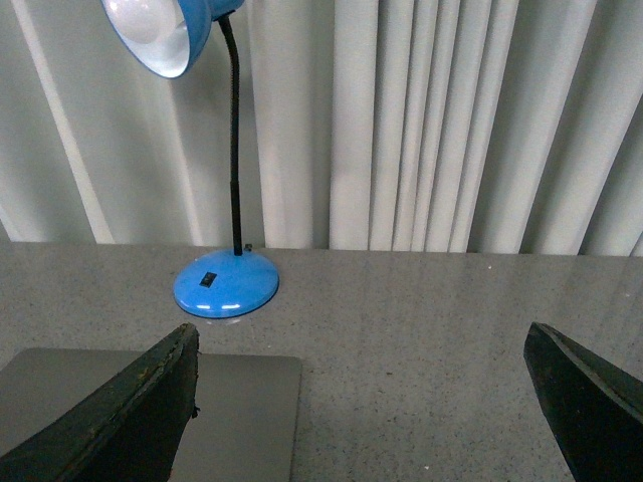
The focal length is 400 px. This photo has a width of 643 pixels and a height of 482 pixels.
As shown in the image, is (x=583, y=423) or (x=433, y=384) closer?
(x=583, y=423)

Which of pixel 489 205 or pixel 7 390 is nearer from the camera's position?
pixel 7 390

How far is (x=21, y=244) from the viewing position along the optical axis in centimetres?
64.6

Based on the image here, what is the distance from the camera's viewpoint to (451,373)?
413mm

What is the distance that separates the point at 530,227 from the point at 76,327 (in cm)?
65.6

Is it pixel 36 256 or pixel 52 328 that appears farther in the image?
pixel 36 256

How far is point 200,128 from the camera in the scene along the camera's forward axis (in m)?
0.543

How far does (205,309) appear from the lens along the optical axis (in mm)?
486

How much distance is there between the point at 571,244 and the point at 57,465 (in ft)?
2.278

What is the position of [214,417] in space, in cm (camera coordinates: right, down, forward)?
(-9.8, 15.6, 36.2)

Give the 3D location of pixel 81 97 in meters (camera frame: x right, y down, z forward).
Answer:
(-0.317, -0.195, 0.522)

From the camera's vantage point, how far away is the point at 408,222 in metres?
0.595

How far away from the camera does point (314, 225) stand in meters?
0.641

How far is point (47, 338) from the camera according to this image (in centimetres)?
45.9

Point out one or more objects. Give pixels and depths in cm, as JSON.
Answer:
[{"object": "laptop", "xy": [237, 411], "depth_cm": 36.7}, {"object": "blue shade", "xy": [161, 30], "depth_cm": 35.3}]

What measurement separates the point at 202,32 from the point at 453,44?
279 millimetres

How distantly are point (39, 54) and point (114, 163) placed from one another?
156 millimetres

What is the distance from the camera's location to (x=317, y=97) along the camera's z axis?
53.3 cm
